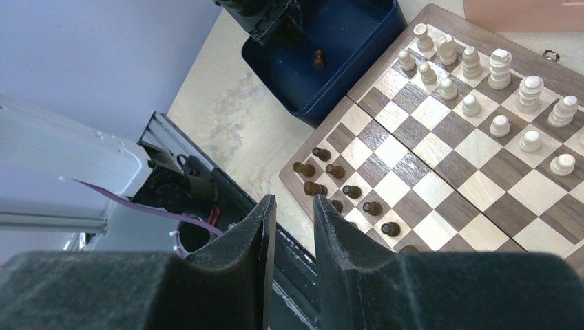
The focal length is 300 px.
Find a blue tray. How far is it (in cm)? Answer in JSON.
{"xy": [353, 27], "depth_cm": 42.7}
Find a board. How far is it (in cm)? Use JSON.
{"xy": [528, 201], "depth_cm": 26.0}
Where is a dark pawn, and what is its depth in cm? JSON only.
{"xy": [321, 154], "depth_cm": 36.5}
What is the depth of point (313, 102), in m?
0.374
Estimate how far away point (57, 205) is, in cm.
63.5
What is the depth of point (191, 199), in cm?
44.8
